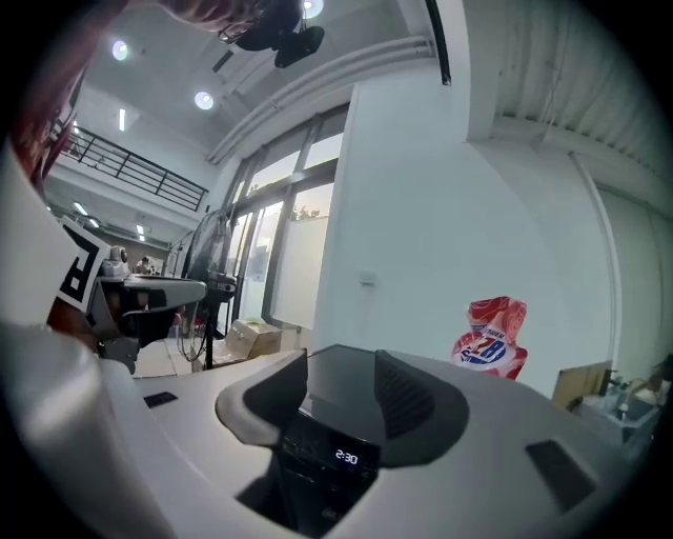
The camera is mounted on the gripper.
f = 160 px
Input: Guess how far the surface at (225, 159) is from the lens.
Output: I'd estimate 3402 millimetres.
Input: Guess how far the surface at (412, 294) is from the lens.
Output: I'd estimate 911 millimetres.
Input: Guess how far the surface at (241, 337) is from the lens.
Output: I'd estimate 1348 millimetres.
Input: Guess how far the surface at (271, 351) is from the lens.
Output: I'd estimate 1343 millimetres.
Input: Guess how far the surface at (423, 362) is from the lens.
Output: I'd estimate 72 millimetres.
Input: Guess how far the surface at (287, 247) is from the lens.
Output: I'd estimate 1958 millimetres.
